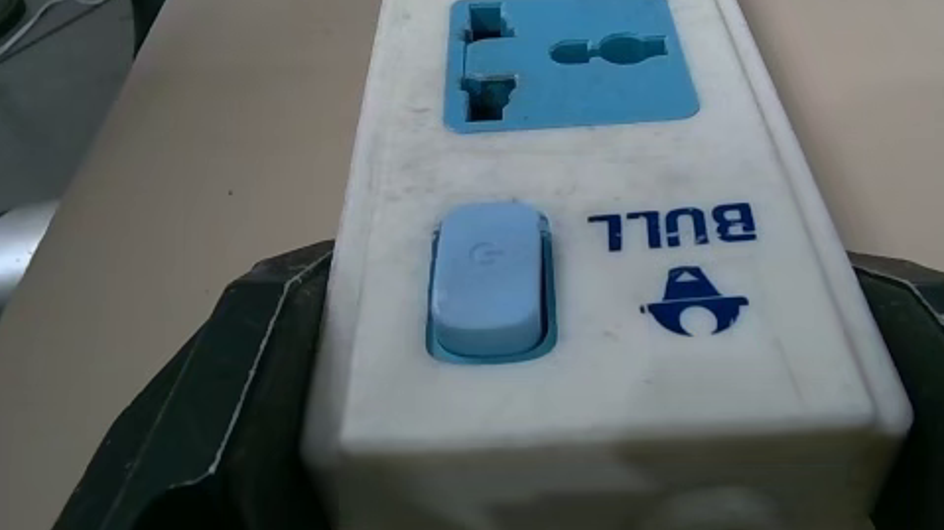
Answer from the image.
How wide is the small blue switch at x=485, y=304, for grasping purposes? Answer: Looks like 1 centimeter.
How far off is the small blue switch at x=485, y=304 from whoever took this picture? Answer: Approximately 7 centimeters.
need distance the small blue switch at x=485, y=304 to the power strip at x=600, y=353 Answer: My estimate is 1 centimeter.
